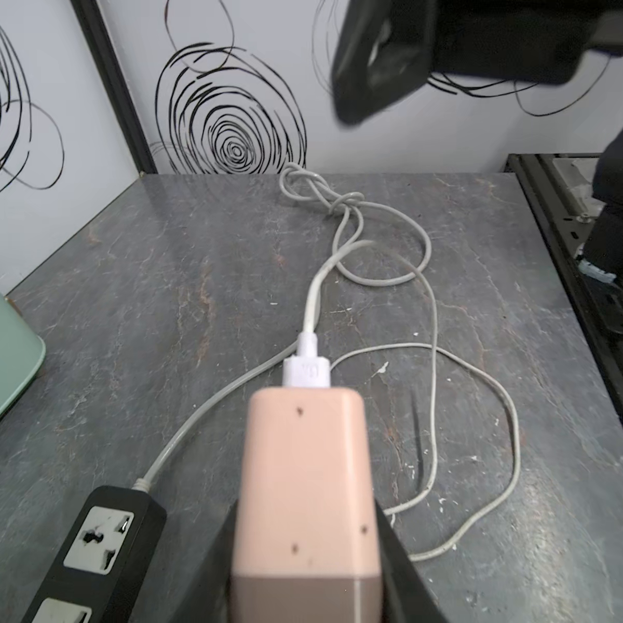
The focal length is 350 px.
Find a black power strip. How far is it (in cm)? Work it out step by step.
Pixel: (94, 578)
Opposite edges: (61, 545), (139, 587)
Size in the image = sqrt((139 - 61)^2 + (587 - 545)^2) = 89 px
True size: about 5.7 cm
Depth = focal length * true size / size in the image = 350 * 5.7 / 89 = 22.4 cm
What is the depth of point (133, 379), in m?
0.360
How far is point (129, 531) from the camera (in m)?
0.231
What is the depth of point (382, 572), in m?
0.065
